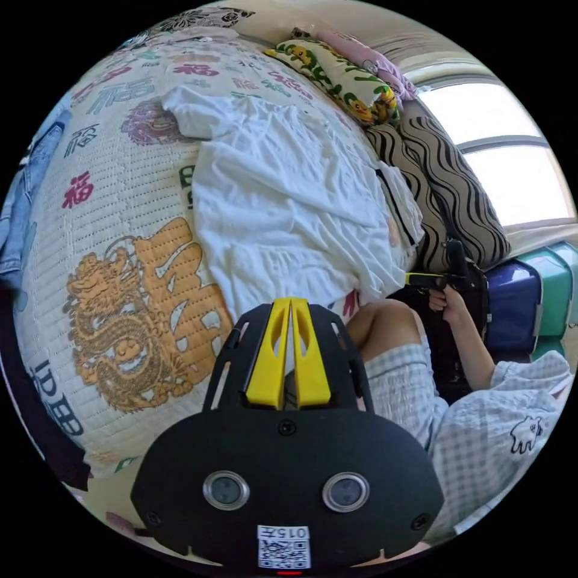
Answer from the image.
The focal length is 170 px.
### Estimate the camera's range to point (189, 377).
Its depth is about 13.4 centimetres.

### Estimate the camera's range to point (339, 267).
Its depth is about 29.1 centimetres.

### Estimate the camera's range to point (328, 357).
Its depth is about 7.6 centimetres.

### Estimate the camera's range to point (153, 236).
Its depth is about 13.2 centimetres.

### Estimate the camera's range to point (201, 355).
Its depth is about 14.5 centimetres.

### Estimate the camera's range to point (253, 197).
Its depth is about 19.0 centimetres.

